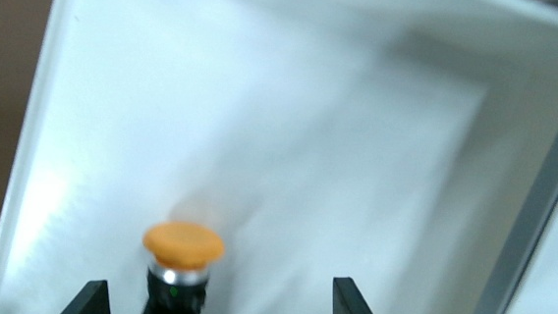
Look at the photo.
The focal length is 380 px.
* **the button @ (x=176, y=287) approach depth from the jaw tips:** 2.8 inches
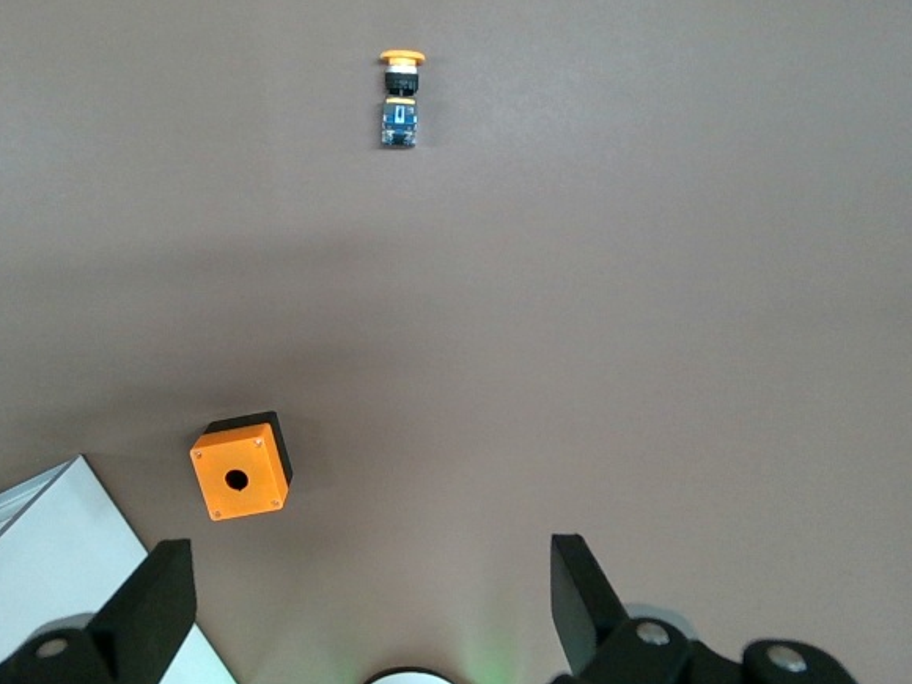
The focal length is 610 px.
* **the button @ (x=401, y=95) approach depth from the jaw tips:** 14.9 inches
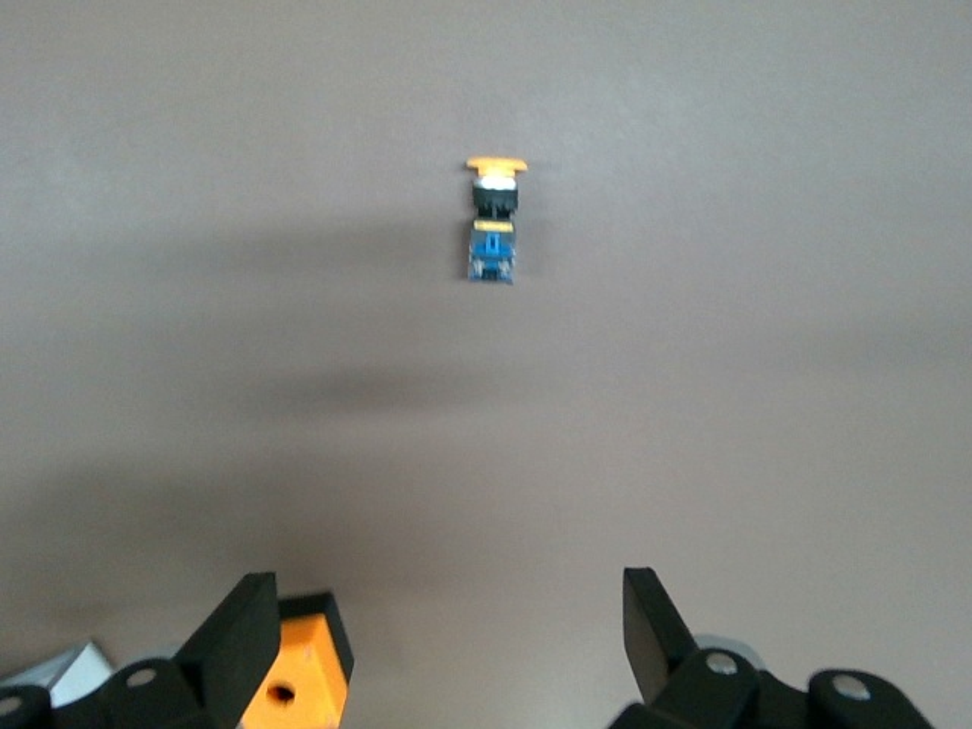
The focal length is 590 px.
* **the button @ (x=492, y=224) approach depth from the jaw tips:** 8.7 inches
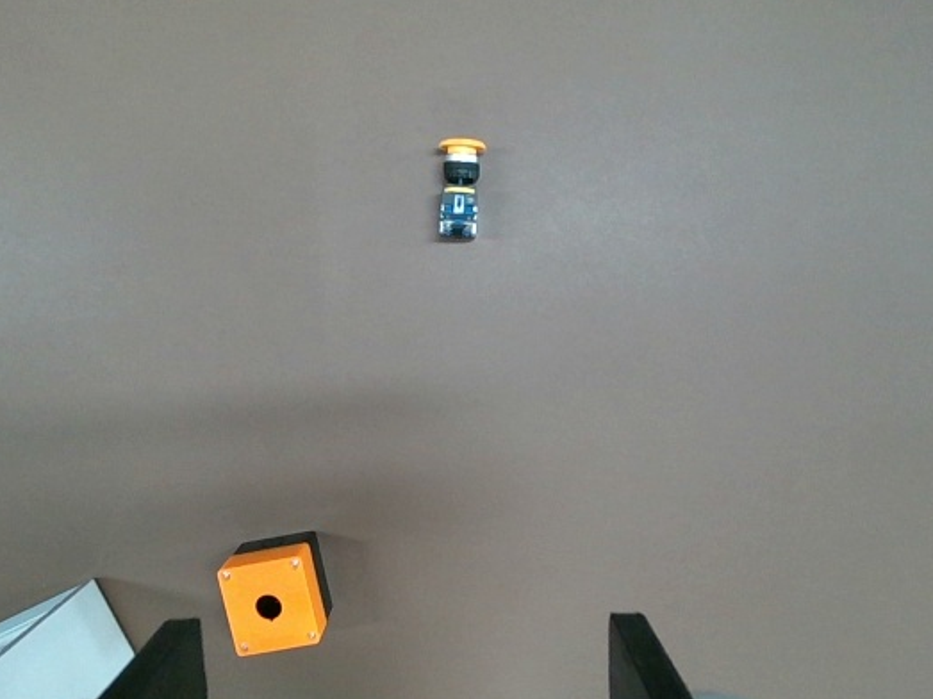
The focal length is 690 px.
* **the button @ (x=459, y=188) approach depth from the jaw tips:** 16.0 inches
